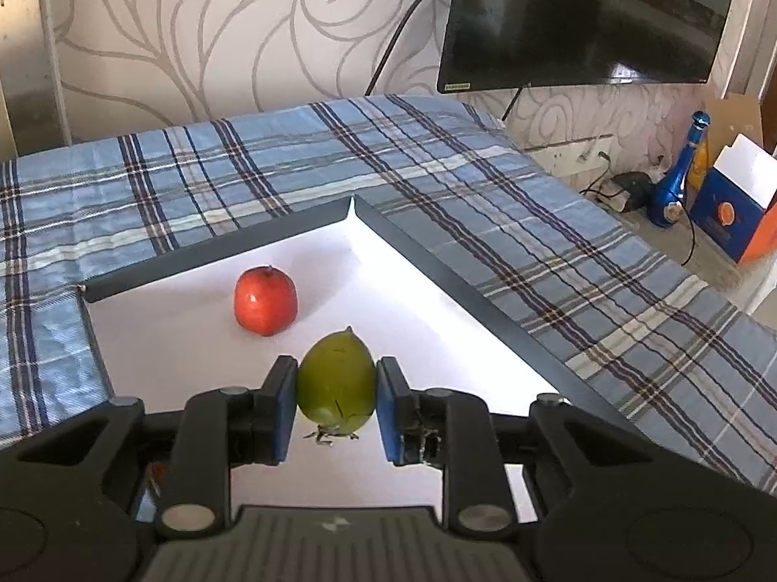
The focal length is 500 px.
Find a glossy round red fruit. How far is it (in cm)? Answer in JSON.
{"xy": [266, 299], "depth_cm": 24.8}
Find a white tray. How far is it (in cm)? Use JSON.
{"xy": [219, 254], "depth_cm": 27.0}
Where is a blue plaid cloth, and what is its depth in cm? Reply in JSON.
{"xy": [4, 247], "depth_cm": 30.0}
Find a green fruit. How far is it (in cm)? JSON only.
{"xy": [336, 393], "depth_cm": 13.3}
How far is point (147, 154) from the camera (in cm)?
38.4
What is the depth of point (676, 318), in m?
0.288
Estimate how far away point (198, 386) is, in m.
0.232
